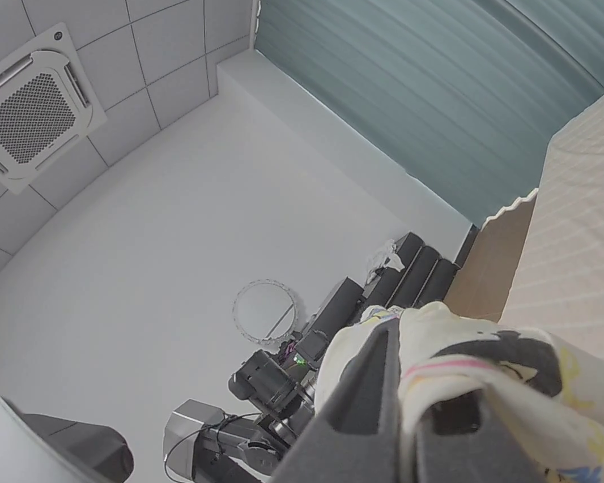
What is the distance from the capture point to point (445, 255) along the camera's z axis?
2324mm

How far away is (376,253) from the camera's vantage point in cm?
243.9

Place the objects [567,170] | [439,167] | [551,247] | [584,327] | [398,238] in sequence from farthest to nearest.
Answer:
[398,238] → [439,167] → [567,170] → [551,247] → [584,327]

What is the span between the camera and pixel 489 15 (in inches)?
40.45

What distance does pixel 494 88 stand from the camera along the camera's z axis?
133.4 centimetres

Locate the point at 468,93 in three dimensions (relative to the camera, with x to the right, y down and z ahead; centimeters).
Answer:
(103.7, -93.1, 149.6)

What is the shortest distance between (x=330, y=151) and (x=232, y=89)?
1.203 m

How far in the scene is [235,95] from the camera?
8.950 feet

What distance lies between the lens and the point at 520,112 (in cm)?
132.4

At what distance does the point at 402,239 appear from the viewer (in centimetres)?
239.4

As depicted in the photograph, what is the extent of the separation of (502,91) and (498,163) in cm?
59.7

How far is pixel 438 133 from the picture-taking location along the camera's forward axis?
1930 millimetres

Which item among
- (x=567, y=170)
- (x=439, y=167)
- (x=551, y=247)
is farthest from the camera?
(x=439, y=167)

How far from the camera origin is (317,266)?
251.2 centimetres

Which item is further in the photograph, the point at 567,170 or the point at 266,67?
the point at 266,67

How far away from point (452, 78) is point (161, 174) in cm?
254.2

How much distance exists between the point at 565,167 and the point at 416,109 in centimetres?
131.1

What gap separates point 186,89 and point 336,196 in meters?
1.762

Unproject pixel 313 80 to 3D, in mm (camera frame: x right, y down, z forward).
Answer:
(37, -1459, 2458)

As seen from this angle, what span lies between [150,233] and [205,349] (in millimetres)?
1020

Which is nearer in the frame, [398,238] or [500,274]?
[500,274]

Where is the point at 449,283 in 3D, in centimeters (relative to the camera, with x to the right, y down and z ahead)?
(117.5, 39.1, 223.8)
